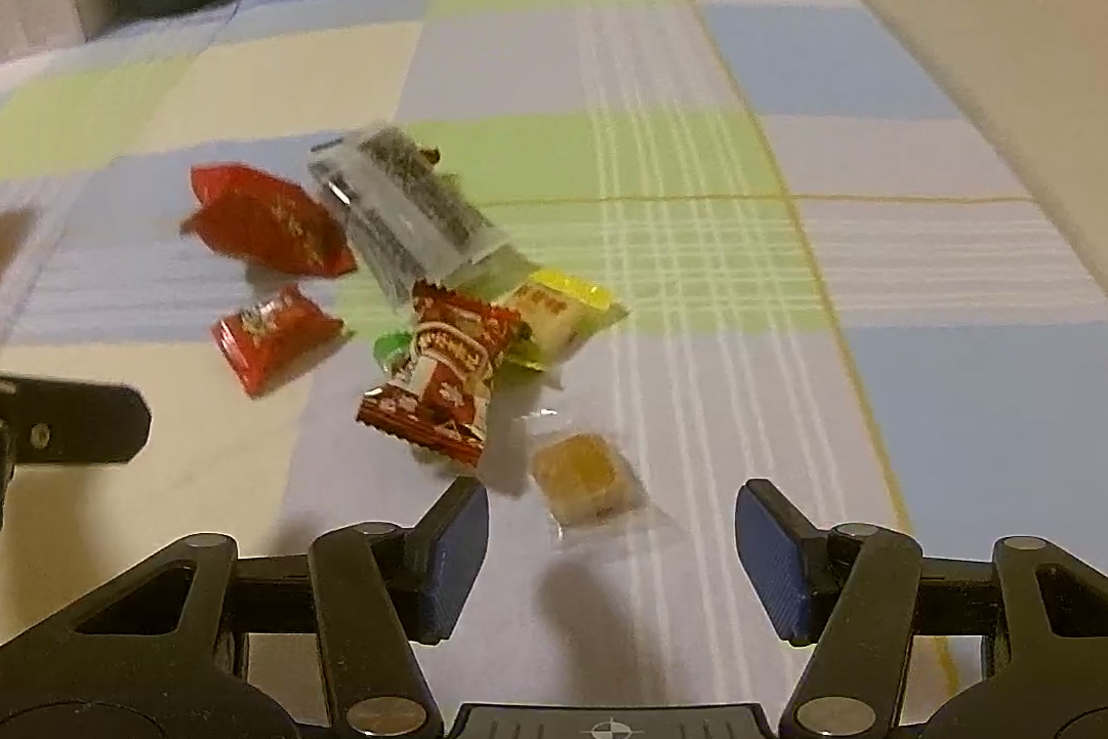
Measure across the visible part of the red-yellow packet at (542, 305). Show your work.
True size ~ 2.7 cm
Opposite edges: (524, 281), (572, 345)
Apparent size = sqrt((572 - 524)**2 + (345 - 281)**2) = 80 px
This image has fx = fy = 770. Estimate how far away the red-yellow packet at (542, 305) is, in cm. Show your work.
Depth = focal length * true size / apparent size = 770 * 2.7 / 80 = 26.0 cm
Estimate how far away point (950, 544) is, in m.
0.19
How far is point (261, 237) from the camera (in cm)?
26.2
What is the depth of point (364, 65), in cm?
41.5
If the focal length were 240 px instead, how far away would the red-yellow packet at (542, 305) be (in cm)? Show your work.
Depth = focal length * true size / apparent size = 240 * 2.7 / 80 = 8.1 cm
